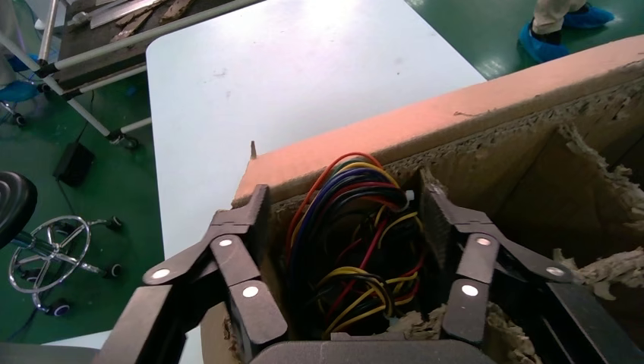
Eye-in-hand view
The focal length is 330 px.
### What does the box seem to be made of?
It seems to be made of brown corrugated cardboard.

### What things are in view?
A gripper, a cardboard box, bundled colored wires, a white table, a wheeled stool, a metal-framed cart and someone's feet in blue shoe covers are in view.

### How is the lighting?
The scene is brightly lit, with a glare on the white tabletop and darker shadows inside the box.

### Which would the camera see as farther away: point (323,221) or the white table located at (288,83)?
The farther one is the white table located at (288,83).

